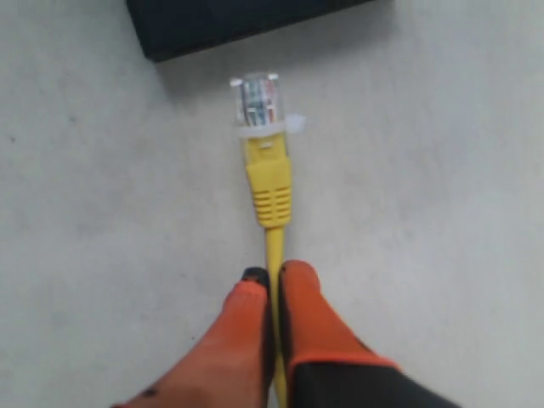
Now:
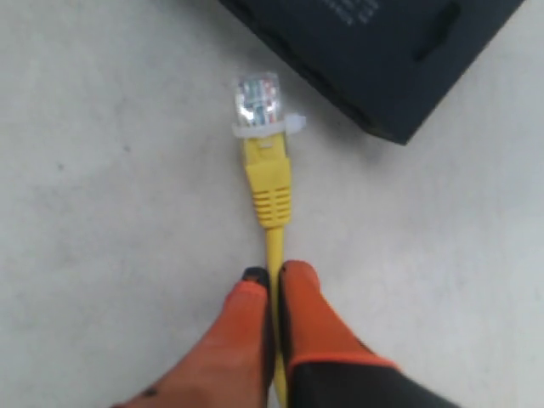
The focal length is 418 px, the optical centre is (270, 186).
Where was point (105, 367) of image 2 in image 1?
[69, 328]
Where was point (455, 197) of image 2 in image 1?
[391, 150]
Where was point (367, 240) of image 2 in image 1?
[310, 196]
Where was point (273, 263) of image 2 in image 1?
moved
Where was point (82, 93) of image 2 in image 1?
[23, 67]
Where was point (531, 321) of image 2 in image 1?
[483, 270]
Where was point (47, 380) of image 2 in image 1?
[14, 342]
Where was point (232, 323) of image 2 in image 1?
on the gripper
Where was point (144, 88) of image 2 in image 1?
[80, 60]
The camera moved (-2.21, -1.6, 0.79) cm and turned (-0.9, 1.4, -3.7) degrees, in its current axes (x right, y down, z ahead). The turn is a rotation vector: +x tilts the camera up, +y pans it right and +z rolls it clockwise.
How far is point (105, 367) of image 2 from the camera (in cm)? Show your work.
In image 1: (69, 328)
Lens distortion: small
With the camera's turn undone = (69, 328) rotated by (0.9, -1.4, 3.7) degrees = (49, 309)
Disparity in y = 309 - 367 = -58 px
Pixels from centre = 309 - 186 = 123 px
Depth = (focal length · move down - pixels from centre · move ahead) / disparity = (418 · (-1.6) - 123 · 0.79) / (-58) = (-668.8 - 97.17) / (-58) = -765.97 / (-58) = 13.2 cm
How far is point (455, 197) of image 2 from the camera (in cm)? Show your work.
In image 1: (391, 150)
Lens distortion: small
With the camera's turn undone = (391, 150) rotated by (0.9, -1.4, 3.7) degrees = (382, 151)
Disparity in x = 382 - 455 = -73 px
Pixels from centre = 382 - 270 = 112 px
Depth = (focal length · move right - pixels from centre · move ahead) / disparity = (418 · (-2.21) - 112 · 0.79) / (-73) = (-923.78 - 88.48) / (-73) = -1012.26 / (-73) = 13.9 cm
